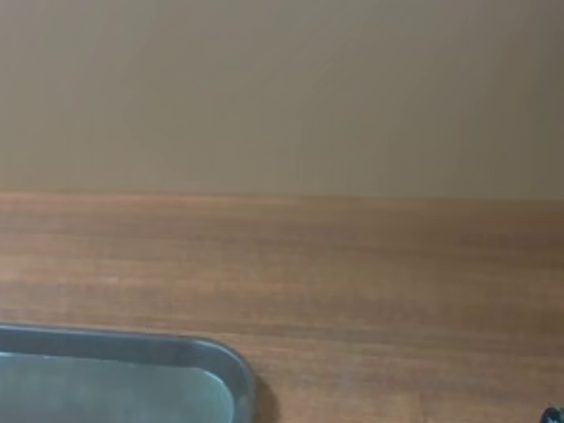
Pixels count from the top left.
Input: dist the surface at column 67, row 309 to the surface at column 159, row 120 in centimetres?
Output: 22.7
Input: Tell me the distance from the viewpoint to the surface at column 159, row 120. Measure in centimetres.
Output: 60.3
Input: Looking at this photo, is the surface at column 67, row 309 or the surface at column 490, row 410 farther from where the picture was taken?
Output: surface at column 67, row 309
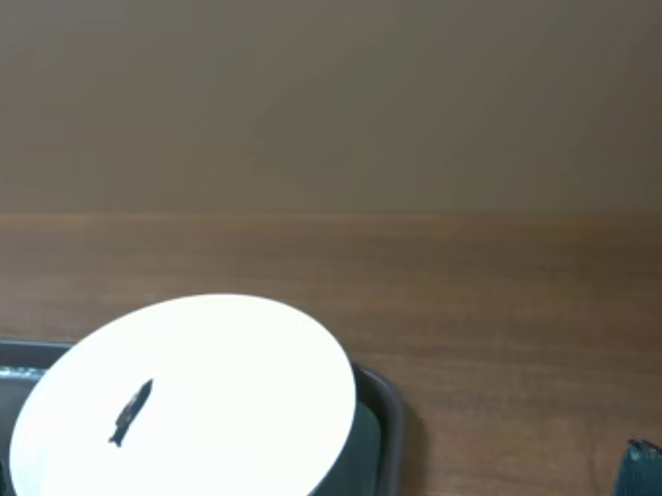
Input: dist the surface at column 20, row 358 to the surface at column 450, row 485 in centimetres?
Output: 29.7
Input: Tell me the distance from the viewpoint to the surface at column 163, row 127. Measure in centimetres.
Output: 60.8
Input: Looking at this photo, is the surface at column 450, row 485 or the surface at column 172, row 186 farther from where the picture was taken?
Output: surface at column 172, row 186
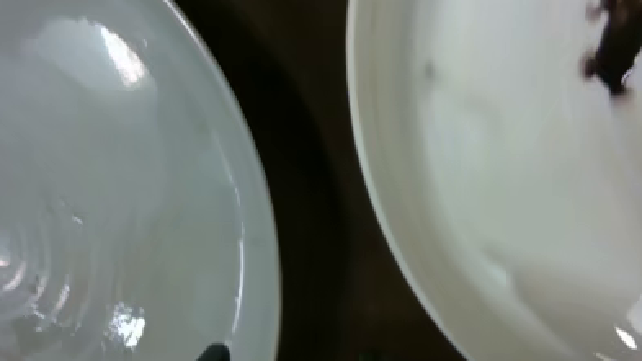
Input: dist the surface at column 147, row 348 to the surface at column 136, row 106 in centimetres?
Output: 6.7
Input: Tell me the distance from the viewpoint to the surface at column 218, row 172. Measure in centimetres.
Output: 13.1
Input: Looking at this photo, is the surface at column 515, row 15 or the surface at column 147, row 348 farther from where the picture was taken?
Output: surface at column 147, row 348
